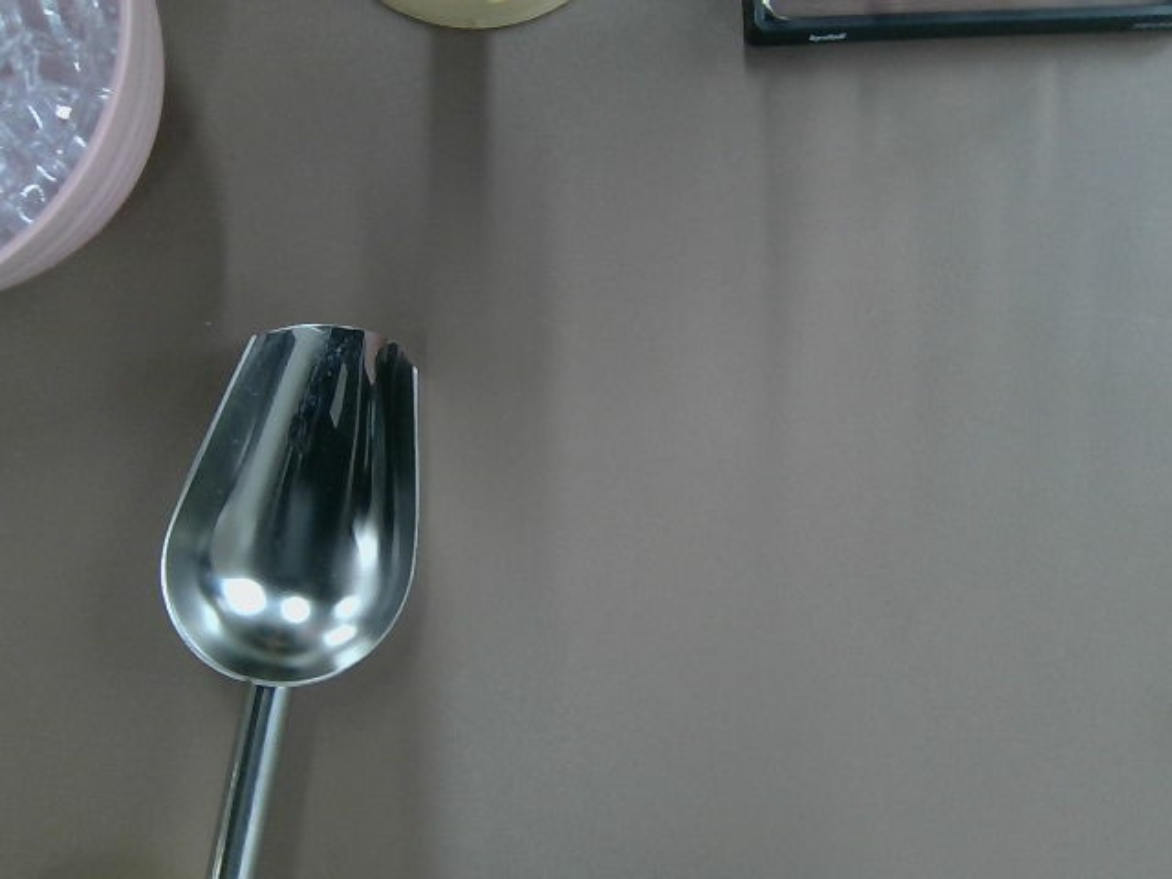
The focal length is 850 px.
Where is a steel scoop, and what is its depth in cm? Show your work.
Position in the image: (290, 535)
Edge pixels: (163, 556), (380, 640)
Size in the image = sqrt((380 - 163)^2 + (640 - 556)^2) = 233 px
Actual size: about 9.0 cm
Distance = focal length * actual size / size in the image = 850 * 9.0 / 233 = 32.8 cm
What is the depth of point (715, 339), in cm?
37.6
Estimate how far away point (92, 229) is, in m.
0.31
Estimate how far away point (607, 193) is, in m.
0.37
